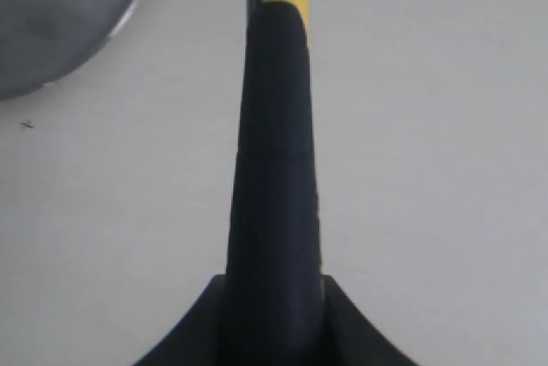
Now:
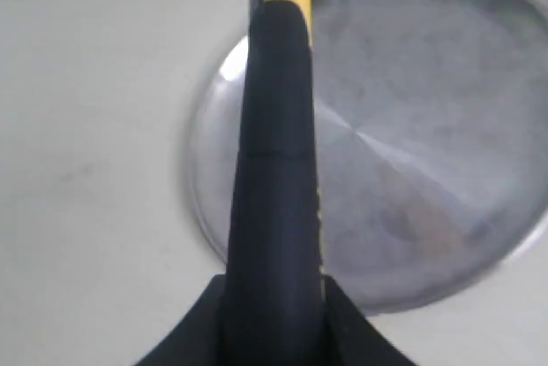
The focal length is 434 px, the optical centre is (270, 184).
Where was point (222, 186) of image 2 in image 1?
out of view
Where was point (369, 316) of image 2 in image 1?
[30, 99]
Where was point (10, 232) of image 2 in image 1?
out of view
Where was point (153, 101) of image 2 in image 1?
out of view
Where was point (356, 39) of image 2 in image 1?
out of view
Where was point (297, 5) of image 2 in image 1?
moved
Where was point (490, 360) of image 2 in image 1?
[120, 109]
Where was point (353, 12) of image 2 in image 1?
out of view
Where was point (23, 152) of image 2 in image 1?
out of view
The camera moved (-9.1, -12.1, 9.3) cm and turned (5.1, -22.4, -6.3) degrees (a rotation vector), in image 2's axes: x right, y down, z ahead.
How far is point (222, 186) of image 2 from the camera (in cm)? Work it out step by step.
In image 1: out of view, so can't triangulate
Depth by eye ≈ 33.4 cm
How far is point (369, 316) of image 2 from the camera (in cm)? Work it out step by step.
In image 1: (30, 99)
Lens distortion: small
Corrected for the turn = (30, 99) rotated by (-5.1, 22.4, 6.3) degrees = (229, 133)
Parallax in y = 133 - 316 = -183 px
Pixels from centre = 133 - 184 = -51 px
Depth = (focal length · move down - pixels from centre · move ahead) / parallax = (434 · (-12.1) - (-51) · 9.3) / (-183) = (-5251.4 - (-474.3)) / (-183) = -4777.1 / (-183) = 26.1 cm
